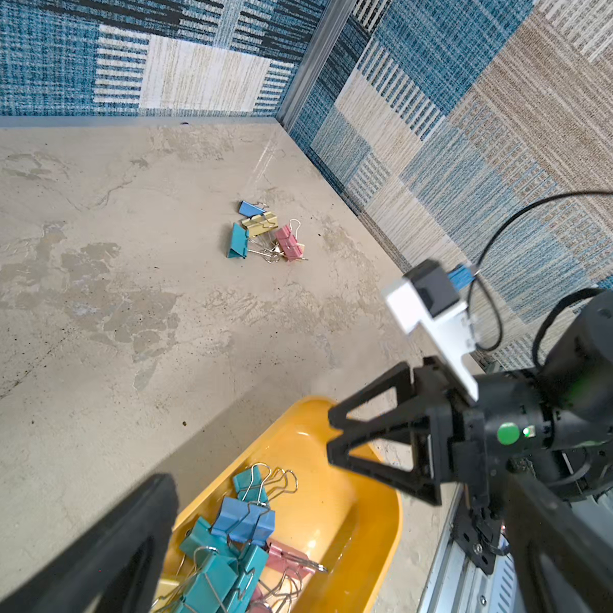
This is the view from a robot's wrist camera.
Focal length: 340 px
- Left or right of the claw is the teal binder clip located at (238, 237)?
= left
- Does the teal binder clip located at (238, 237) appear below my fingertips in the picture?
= no
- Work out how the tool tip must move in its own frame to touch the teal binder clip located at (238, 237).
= 15.2 centimetres to the left, then 6.7 centimetres down, then 41.7 centimetres forward
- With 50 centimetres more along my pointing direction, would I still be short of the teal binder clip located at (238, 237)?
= no
